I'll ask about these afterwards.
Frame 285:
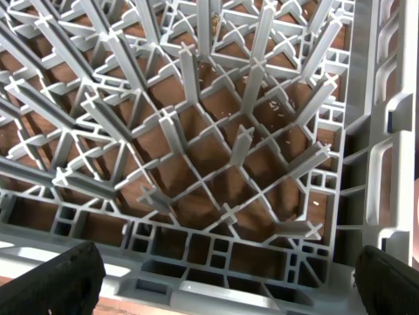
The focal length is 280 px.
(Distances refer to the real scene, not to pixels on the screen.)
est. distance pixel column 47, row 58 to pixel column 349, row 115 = 30.2 cm
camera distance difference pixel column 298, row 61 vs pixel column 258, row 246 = 4.6 cm
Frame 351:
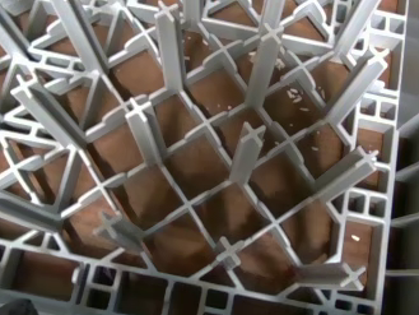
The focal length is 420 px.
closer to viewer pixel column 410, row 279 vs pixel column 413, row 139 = pixel column 410, row 279
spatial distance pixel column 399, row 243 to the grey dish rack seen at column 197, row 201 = 12.7 cm
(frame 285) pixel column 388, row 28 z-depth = 23.6 cm
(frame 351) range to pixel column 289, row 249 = 24.7 cm
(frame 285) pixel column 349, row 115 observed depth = 26.2 cm
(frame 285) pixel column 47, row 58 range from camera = 29.3 cm
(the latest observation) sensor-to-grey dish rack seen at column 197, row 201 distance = 25.8 cm
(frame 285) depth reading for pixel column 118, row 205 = 26.1 cm
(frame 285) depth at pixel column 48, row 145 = 27.8 cm
